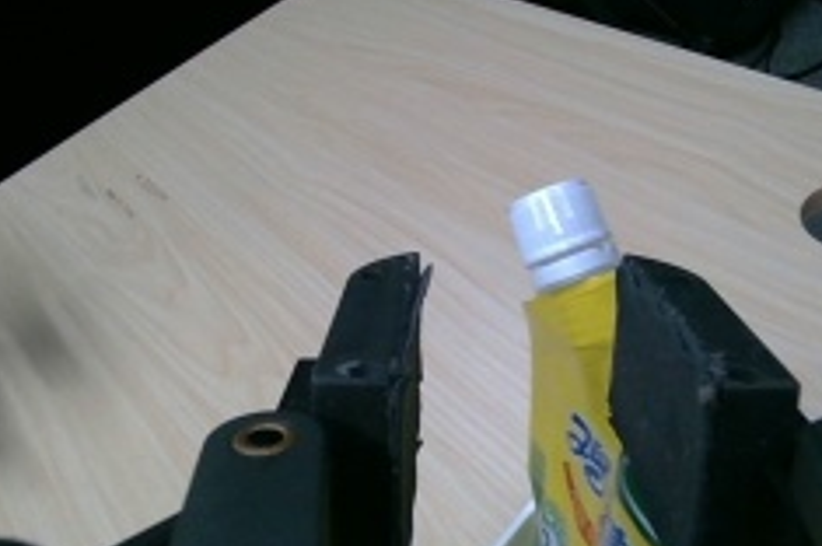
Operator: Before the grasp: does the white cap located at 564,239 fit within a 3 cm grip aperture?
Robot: yes
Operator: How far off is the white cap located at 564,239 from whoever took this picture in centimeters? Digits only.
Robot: 15.8
